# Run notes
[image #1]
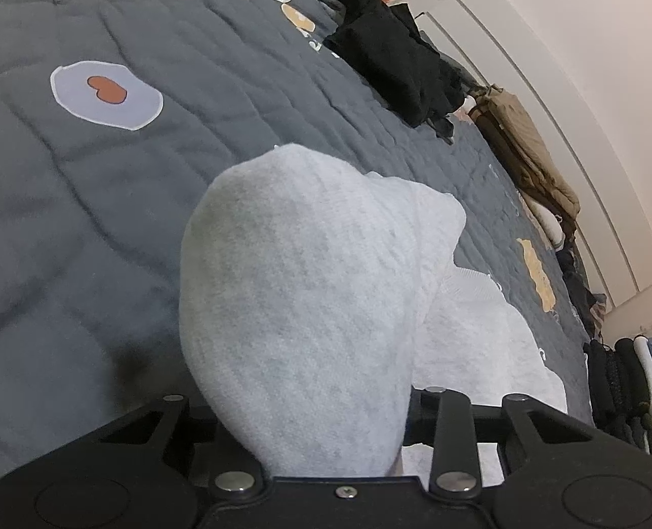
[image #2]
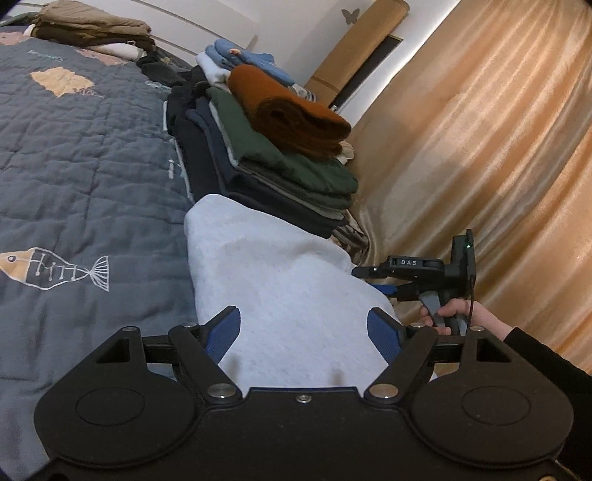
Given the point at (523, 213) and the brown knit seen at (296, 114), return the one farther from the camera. The point at (523, 213)
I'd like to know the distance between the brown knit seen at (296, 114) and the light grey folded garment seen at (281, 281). About 247 mm
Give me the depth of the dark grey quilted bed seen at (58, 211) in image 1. About 130 mm
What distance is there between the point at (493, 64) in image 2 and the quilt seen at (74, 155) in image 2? About 1484 mm
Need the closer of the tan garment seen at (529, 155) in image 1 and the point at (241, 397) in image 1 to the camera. The point at (241, 397) in image 1
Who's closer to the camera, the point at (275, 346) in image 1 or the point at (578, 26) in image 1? The point at (275, 346) in image 1
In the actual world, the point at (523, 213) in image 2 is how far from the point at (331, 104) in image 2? About 1274 mm
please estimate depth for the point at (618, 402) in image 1 About 684 mm
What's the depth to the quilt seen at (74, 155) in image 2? About 288 mm
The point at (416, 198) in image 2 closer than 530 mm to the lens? No
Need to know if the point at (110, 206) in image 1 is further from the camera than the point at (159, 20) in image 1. No
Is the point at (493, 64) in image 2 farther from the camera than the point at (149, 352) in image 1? Yes
